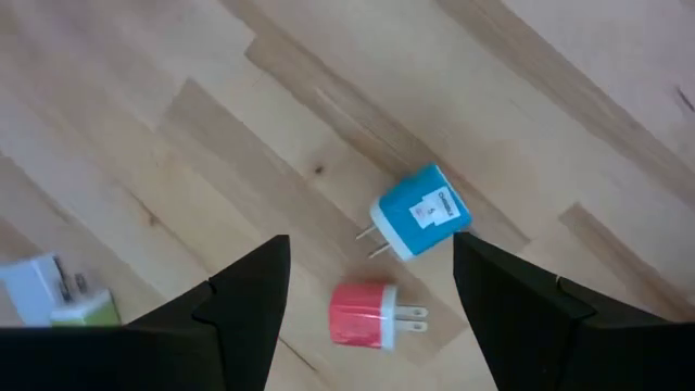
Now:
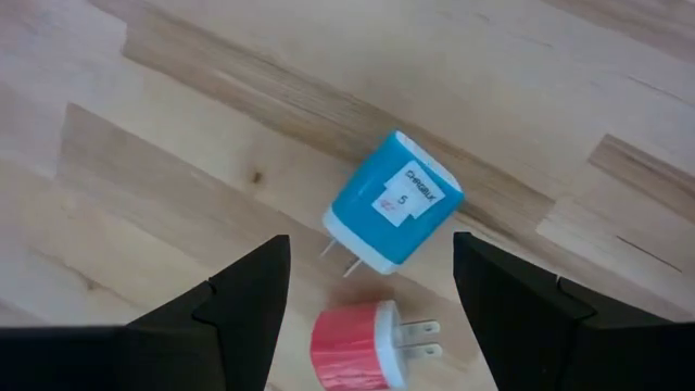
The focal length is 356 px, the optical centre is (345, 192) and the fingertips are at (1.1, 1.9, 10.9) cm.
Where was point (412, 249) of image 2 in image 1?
[428, 246]
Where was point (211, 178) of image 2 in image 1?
[282, 161]
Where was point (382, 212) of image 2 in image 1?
[415, 216]
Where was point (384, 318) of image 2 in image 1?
[390, 297]
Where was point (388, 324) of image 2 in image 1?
[392, 301]
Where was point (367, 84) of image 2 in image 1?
[416, 122]
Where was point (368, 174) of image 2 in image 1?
[411, 187]
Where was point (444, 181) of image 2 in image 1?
[462, 205]
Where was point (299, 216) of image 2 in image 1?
[341, 205]
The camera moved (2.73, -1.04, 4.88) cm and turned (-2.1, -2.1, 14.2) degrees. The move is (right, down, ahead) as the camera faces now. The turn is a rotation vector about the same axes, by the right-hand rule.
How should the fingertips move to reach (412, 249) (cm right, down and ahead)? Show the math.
Match in image 1: (428, 246)
Lens distortion: small
Corrected for the turn = (428, 246) rotated by (2.1, 2.1, -14.2) degrees = (451, 210)
Parallax in x = 451 - 412 = 39 px
Pixels from centre = 451 - 345 = 106 px
Depth = (focal length * move right - pixels from centre * move ahead) / parallax = (356 * 2.73 - 106 * 4.88) / 39 = (971.88 - 517.28) / 39 = 454.6 / 39 = 11.7 cm
Right of the camera = (x - centre x) * depth / focal length = (412 - 345) * 11.7 / 356 = 2.2 cm
Down from the camera = (y - centre y) * depth / focal length = (249 - 192) * 11.7 / 356 = 1.9 cm
Offset = (right, down, depth) - fingertips = (2.2, 1.9, 11.7) - (1.1, 1.9, 10.9) = (1.1, 0.0, 0.8) cm
Between the fingers? maybe
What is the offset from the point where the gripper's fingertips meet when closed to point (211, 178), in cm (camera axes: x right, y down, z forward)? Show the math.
Match in image 1: (282, 161)
Lens distortion: small
Corrected for the turn = (282, 161) rotated by (2.1, 2.1, -14.2) degrees = (288, 163)
Parallax in x = 288 - 211 = 77 px
Pixels from centre = 288 - 345 = -57 px
Depth = (focal length * move right - pixels from centre * move ahead) / parallax = (356 * 2.73 - (-57) * 4.88) / 77 = (971.88 - (-278.16)) / 77 = 1250.04 / 77 = 16.2 cm
Right of the camera = (x - centre x) * depth / focal length = (211 - 345) * 16.2 / 356 = -6.1 cm
Down from the camera = (y - centre y) * depth / focal length = (178 - 192) * 16.2 / 356 = -0.6 cm
Offset = (right, down, depth) - fingertips = (-6.1, -0.6, 16.2) - (1.1, 1.9, 10.9) = (-7.2, -2.5, 5.3) cm
Between the fingers? no
